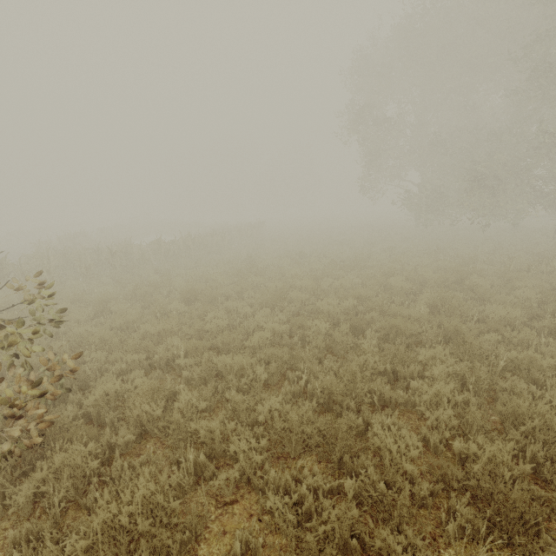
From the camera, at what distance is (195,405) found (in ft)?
14.4

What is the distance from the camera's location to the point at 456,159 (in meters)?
20.0

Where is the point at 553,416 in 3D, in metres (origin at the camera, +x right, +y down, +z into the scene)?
(3.68, 1.85, 3.71)

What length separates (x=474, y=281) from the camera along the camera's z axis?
9109 millimetres

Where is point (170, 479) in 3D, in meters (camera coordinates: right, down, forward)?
(-1.27, 2.38, 3.29)

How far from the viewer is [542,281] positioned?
9234 millimetres

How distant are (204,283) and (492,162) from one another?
18028 millimetres

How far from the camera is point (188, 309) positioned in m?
8.84

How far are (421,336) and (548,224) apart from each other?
27109mm

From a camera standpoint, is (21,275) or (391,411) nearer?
(391,411)

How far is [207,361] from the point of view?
215 inches

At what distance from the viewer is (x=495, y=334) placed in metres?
5.91

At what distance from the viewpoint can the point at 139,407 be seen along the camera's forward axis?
13.7 feet

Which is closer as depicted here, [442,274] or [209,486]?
[209,486]

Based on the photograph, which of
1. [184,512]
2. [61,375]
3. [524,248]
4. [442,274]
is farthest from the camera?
[524,248]

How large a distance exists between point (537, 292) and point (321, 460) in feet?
26.3

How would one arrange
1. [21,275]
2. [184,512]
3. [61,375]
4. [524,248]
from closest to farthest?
1. [184,512]
2. [61,375]
3. [21,275]
4. [524,248]

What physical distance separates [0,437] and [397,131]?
2534 centimetres

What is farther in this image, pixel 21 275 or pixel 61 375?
pixel 21 275
